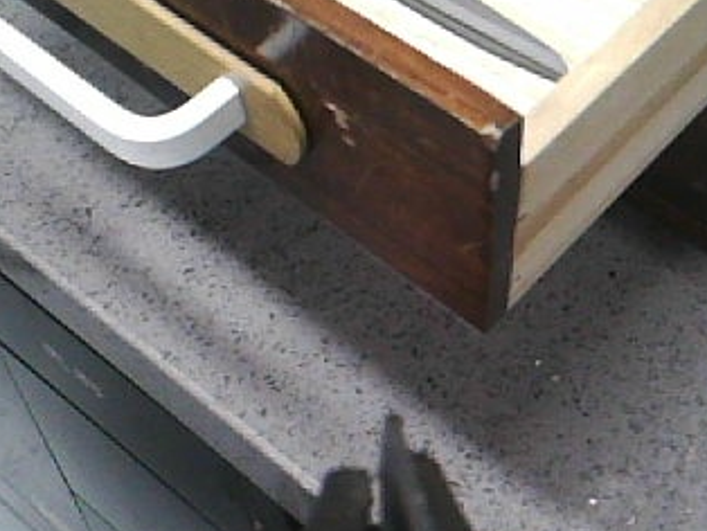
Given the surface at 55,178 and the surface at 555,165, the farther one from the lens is the surface at 55,178.
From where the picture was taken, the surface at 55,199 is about 17.7 inches away.
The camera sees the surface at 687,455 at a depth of 14.8 inches.
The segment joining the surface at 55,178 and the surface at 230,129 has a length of 7.6 inches.
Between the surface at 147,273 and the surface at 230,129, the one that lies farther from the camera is the surface at 147,273.
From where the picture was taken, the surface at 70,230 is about 17.3 inches away.
